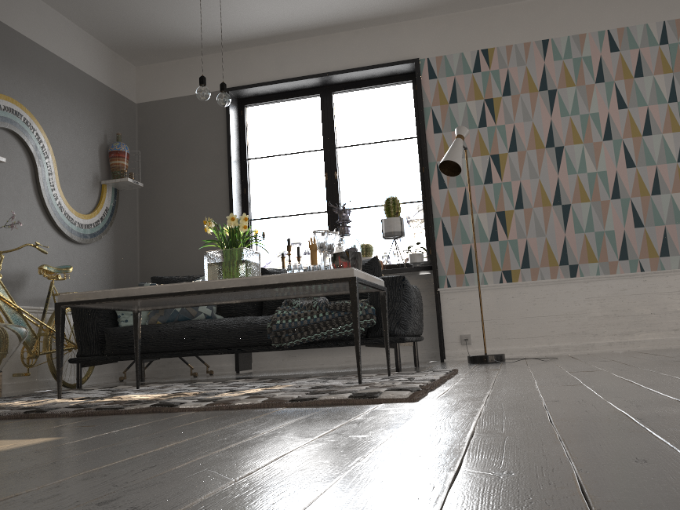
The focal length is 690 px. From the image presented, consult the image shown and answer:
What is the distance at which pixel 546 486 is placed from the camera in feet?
2.80

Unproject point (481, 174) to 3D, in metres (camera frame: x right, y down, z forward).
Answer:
(1.19, -0.68, 5.81)

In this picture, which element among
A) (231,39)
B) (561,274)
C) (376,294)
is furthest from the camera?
(231,39)

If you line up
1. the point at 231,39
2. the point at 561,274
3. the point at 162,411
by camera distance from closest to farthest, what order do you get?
the point at 162,411 → the point at 561,274 → the point at 231,39

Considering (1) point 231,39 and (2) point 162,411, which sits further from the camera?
(1) point 231,39

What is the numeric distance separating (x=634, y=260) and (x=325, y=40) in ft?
10.7

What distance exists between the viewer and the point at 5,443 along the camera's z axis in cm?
173

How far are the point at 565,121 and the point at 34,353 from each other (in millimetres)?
4408

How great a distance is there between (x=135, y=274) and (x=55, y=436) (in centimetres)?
477

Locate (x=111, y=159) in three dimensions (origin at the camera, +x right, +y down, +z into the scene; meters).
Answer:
(-2.00, -0.84, 6.05)

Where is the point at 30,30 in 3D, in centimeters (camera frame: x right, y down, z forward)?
(-236, -171, 522)

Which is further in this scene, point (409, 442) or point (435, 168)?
point (435, 168)

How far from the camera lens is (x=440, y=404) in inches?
78.3

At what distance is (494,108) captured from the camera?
5843 millimetres

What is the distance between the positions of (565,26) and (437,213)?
1916 millimetres

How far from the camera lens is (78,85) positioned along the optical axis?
577 cm

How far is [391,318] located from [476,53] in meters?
2.88

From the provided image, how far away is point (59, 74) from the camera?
5.53m

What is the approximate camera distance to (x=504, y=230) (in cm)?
572

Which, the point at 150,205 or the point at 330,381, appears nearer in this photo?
the point at 330,381

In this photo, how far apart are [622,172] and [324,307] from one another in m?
2.86

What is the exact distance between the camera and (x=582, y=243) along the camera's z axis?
5.56 metres

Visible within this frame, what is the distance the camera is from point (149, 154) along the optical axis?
6597 millimetres
